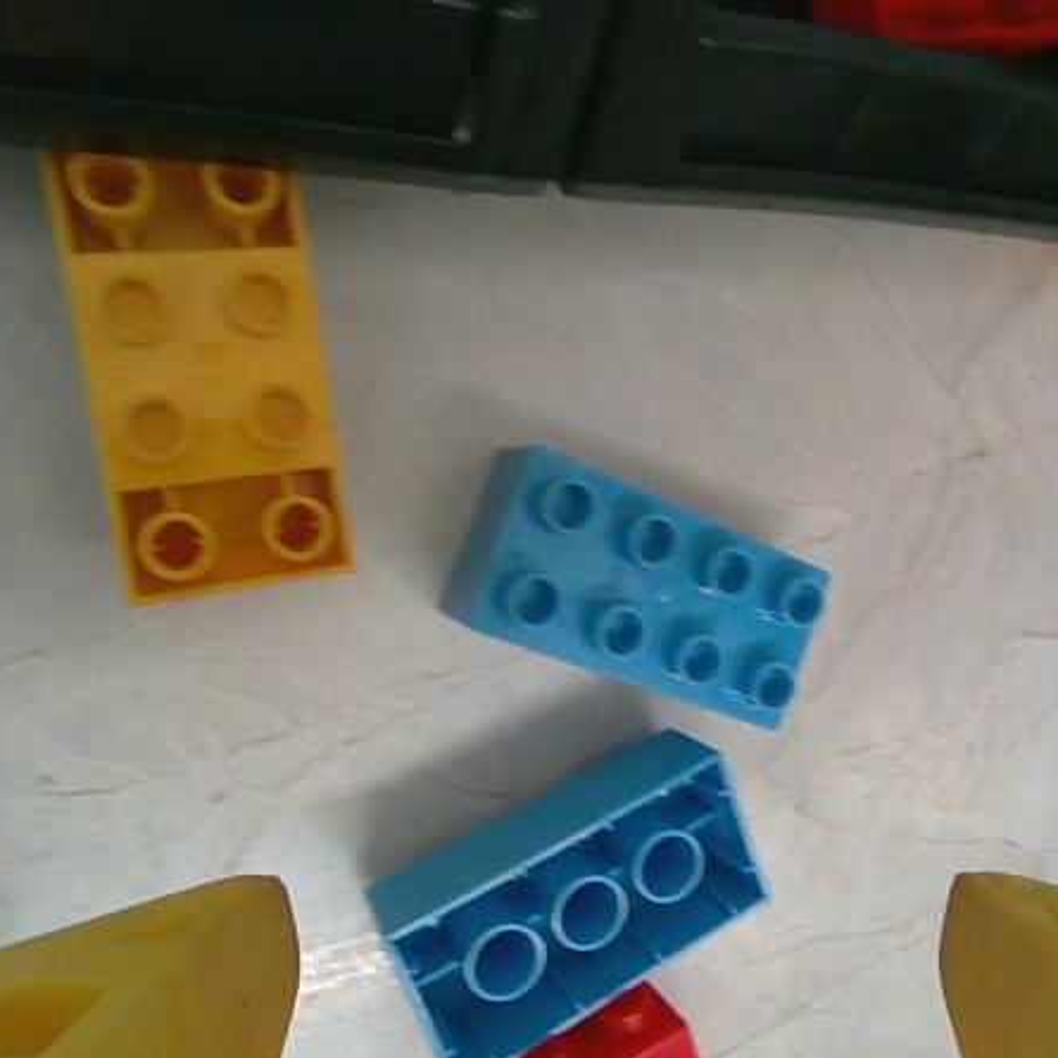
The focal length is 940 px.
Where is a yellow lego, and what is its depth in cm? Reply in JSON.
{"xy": [186, 262], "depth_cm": 12.6}
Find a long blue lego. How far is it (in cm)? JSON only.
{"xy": [588, 571], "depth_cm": 15.5}
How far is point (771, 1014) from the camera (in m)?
0.203
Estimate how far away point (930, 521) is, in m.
0.209
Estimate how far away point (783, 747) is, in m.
0.198
